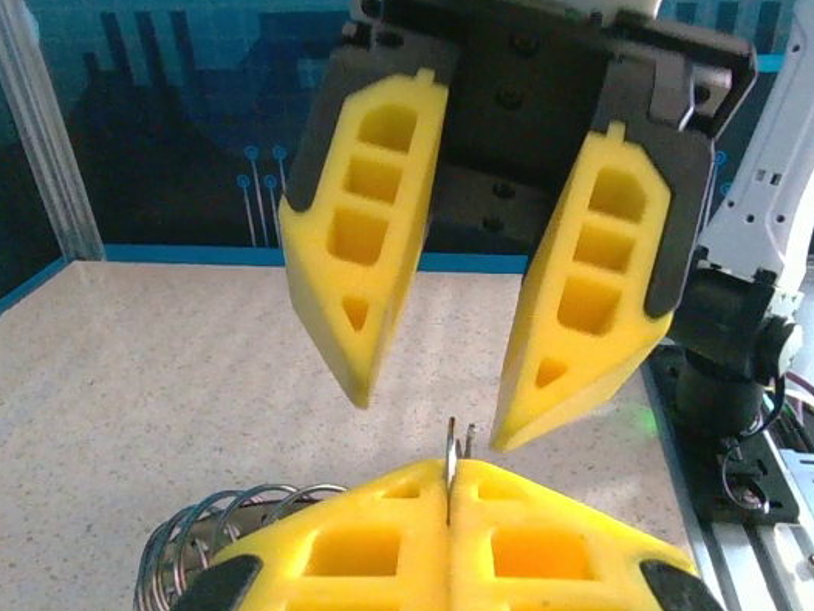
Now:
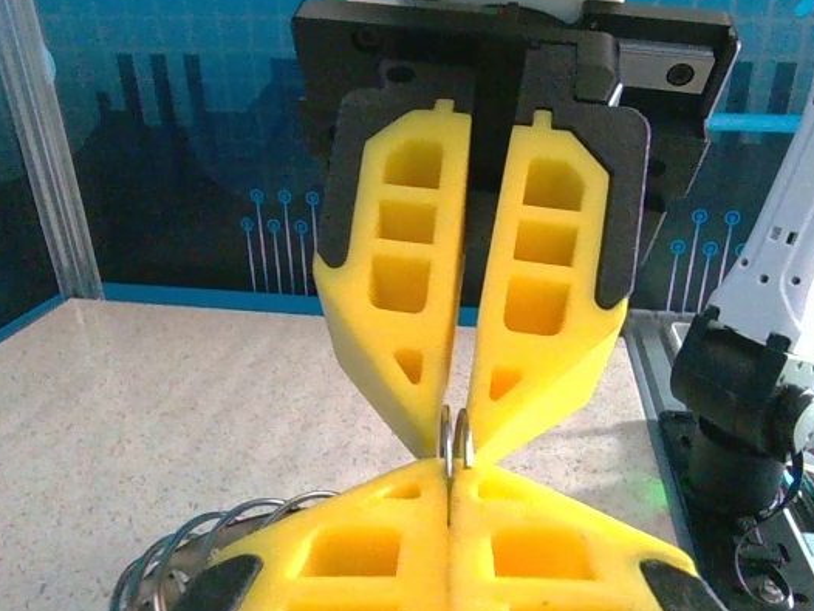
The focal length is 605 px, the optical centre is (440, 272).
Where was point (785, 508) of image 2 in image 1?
[765, 428]
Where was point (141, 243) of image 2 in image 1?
[139, 203]
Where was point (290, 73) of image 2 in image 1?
[277, 28]
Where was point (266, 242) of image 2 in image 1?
[264, 198]
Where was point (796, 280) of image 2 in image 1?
[780, 218]
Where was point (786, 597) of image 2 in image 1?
[763, 504]
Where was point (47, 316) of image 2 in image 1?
[54, 279]
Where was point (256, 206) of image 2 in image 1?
[251, 163]
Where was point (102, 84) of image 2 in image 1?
[88, 43]
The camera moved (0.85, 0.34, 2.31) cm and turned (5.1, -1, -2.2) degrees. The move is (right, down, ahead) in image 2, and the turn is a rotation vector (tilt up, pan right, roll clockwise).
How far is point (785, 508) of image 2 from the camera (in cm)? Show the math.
In image 1: (765, 428)
Lens distortion: small
With the camera's turn undone = (765, 428) rotated by (-5.1, 1, 2.2) degrees = (781, 502)
Shift in y = 502 - 508 = -6 px, too small to triangulate
Depth ≈ 43.5 cm
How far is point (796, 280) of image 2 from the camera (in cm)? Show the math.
In image 1: (780, 218)
Lens distortion: small
With the camera's turn undone = (780, 218) rotated by (-5.1, 1, 2.2) degrees = (794, 285)
Shift in y = 285 - 280 = 5 px, too small to triangulate
Depth ≈ 37.2 cm
